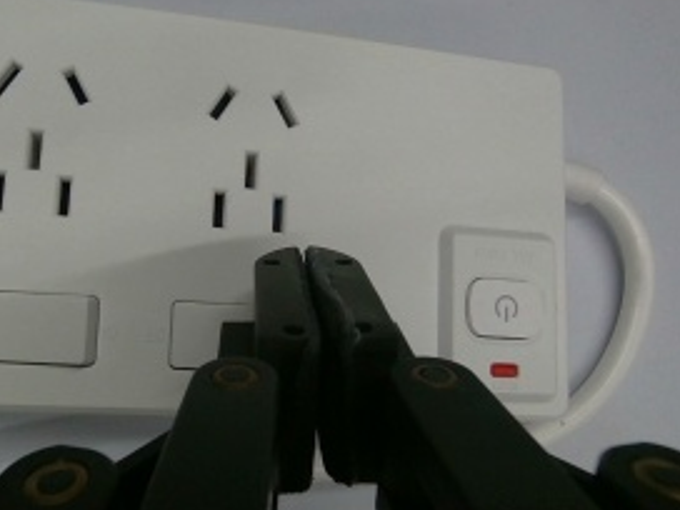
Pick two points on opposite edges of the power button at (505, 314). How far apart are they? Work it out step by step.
Real size ≈ 1.3 cm
Opposite edges: (505, 281), (505, 338)
Size in the image = 338 - 281 = 57 px
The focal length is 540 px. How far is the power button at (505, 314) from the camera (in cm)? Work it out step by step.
Distance from the camera = focal length · real size / size in the image = 540 · 1.3 / 57 = 12.3 cm
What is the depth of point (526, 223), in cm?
12.3
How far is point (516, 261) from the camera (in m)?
0.12
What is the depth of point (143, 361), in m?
0.11
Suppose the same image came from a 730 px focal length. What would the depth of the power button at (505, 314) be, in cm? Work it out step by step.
Distance from the camera = focal length · real size / size in the image = 730 · 1.3 / 57 = 16.6 cm
